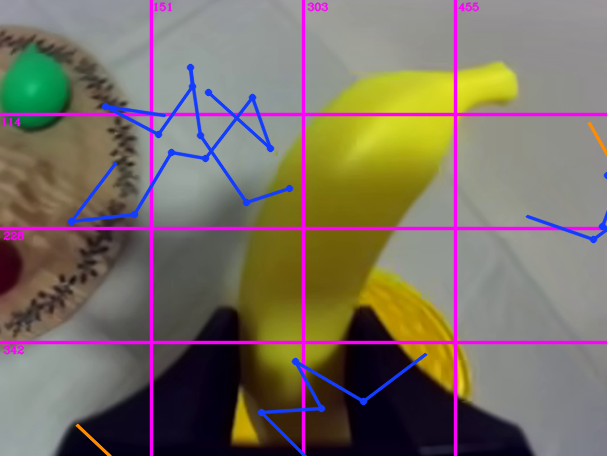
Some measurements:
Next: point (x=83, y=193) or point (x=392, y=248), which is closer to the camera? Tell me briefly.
For point (x=83, y=193) versus point (x=392, y=248), closer to the camera is point (x=83, y=193).
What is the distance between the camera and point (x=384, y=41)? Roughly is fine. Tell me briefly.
From where the picture was taken, point (x=384, y=41) is about 48 cm away.
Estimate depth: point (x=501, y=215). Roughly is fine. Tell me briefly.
The camera sees point (x=501, y=215) at a depth of 53 cm.
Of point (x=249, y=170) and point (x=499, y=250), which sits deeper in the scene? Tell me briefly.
Of point (x=249, y=170) and point (x=499, y=250), the more distant from the viewpoint is point (x=499, y=250).
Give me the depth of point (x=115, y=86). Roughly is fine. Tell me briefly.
From where the picture was taken, point (x=115, y=86) is about 42 cm away.
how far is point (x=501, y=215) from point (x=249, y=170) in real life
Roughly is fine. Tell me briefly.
Taking depth into account, point (x=249, y=170) and point (x=501, y=215) are 28 cm apart.
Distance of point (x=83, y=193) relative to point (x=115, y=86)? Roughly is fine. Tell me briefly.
Point (x=83, y=193) lies at a distance from point (x=115, y=86) of about 10 cm.
